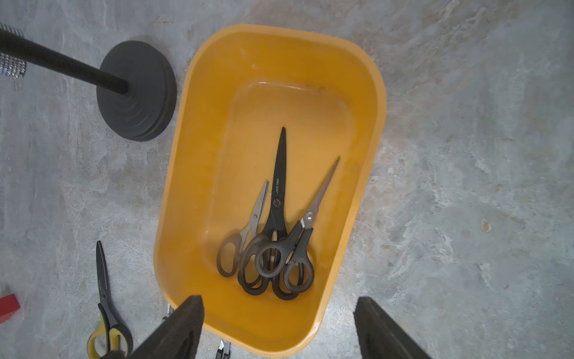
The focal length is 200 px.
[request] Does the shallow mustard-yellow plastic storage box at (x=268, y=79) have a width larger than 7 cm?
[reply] yep
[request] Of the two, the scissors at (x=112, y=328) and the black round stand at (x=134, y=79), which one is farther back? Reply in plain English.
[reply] Checking the scissors at (x=112, y=328) against the black round stand at (x=134, y=79), the farther from the camera turns out to be the scissors.
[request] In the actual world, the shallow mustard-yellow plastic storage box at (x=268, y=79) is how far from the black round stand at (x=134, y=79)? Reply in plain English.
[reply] A string stretched from the shallow mustard-yellow plastic storage box at (x=268, y=79) to the black round stand at (x=134, y=79) would measure 16.8 cm.
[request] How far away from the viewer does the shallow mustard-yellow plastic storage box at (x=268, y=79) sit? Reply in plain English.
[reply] Seen from the camera, the shallow mustard-yellow plastic storage box at (x=268, y=79) lies at a depth of 21.8 cm.
